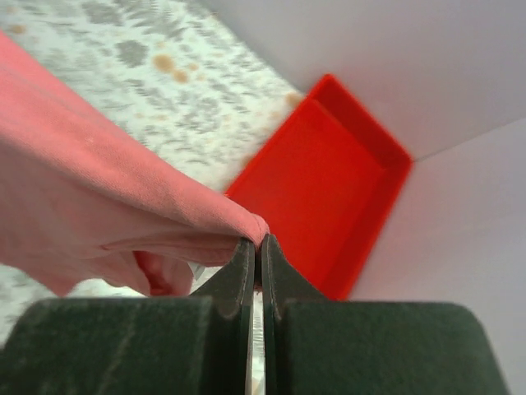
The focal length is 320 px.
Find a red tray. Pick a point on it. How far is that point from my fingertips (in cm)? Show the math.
Where the fingertips would meet: at (260, 242), depth ≈ 14.9 cm
Red tray: at (324, 181), depth ≈ 71.5 cm
Forward = object depth - fingertip depth = 71.5 - 14.9 = 56.6 cm
Right of the fingertips ≈ 13.6 cm
Down from the fingertips ≈ -6.3 cm
Distance = sqrt(forward^2 + right^2 + down^2) = sqrt(56.6^2 + 13.6^2 + (-6.3)^2) = 58.6 cm
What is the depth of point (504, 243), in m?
0.417
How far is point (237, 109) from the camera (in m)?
0.678
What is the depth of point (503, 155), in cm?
52.8
